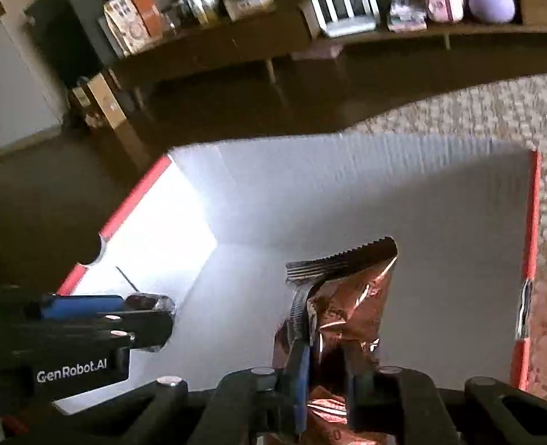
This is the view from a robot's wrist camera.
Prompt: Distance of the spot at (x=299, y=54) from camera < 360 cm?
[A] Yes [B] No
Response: [A] Yes

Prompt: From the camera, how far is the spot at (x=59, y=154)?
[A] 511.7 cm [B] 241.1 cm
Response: [B] 241.1 cm

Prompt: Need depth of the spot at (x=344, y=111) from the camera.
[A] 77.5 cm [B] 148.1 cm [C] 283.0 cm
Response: [B] 148.1 cm

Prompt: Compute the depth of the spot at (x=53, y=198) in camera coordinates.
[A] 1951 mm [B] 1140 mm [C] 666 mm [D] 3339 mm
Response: [A] 1951 mm

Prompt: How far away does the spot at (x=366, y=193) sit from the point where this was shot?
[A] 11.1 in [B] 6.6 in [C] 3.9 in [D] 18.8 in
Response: [A] 11.1 in

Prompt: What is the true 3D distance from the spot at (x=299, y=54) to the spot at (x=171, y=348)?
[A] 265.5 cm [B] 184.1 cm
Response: [B] 184.1 cm

